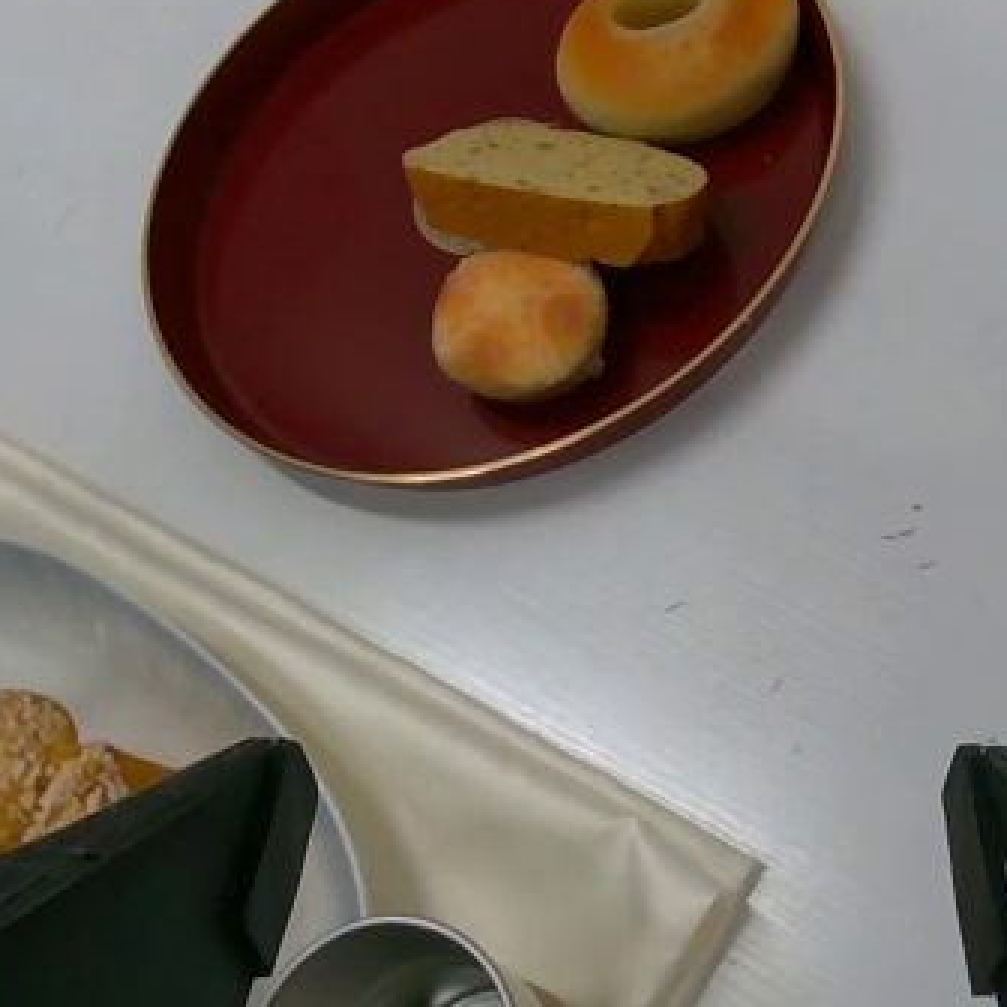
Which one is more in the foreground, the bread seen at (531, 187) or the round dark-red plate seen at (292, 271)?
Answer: bread
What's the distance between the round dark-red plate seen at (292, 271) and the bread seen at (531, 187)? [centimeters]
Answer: 14.0
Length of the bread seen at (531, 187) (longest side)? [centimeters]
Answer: 11.3
